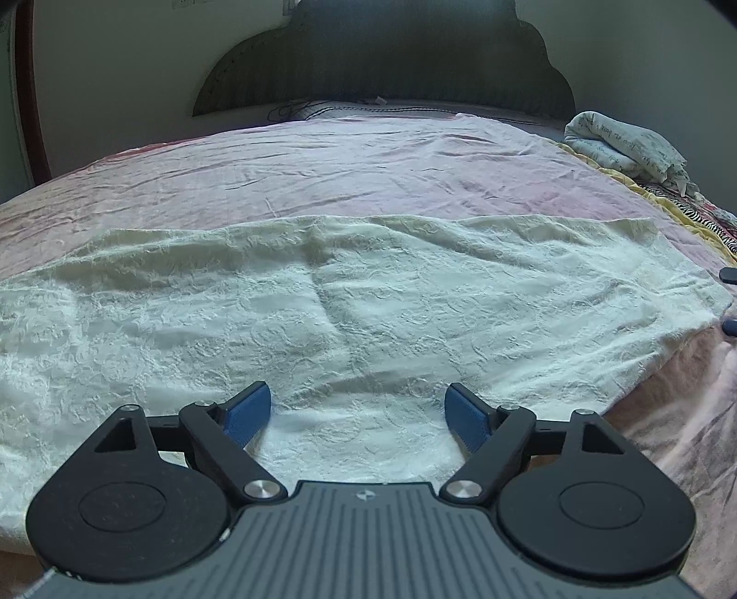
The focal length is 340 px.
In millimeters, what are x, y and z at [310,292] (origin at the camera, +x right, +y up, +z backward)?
(-33, 10, -200)

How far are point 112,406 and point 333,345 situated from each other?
0.388 feet

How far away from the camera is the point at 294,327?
7.02 inches

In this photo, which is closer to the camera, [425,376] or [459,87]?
[425,376]

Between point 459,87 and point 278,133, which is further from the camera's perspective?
point 459,87

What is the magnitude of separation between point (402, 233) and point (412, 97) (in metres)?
1.358

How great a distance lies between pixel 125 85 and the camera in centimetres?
85.6

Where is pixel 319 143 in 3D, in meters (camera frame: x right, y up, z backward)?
(-0.073, 0.256, -0.483)

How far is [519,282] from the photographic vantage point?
0.722 ft

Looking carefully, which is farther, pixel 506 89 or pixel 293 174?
pixel 506 89

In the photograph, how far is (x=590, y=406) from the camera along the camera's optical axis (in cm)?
14.1

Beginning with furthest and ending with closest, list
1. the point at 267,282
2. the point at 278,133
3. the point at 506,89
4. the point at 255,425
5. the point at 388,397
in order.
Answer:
the point at 506,89 → the point at 278,133 → the point at 267,282 → the point at 388,397 → the point at 255,425

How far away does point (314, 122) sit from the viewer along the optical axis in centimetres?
61.3

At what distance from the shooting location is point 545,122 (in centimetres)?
136.4

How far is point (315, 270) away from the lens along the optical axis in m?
0.216

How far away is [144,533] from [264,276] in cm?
18.0

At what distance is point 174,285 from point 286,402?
0.385 ft

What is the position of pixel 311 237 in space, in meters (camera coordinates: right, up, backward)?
(-0.038, 0.050, -0.231)

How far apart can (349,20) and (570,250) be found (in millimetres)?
1320

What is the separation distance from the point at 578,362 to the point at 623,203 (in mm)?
377

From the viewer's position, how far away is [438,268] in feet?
0.733

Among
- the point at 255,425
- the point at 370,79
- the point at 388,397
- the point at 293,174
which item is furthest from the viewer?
the point at 370,79

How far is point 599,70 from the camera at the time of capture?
1.330 meters
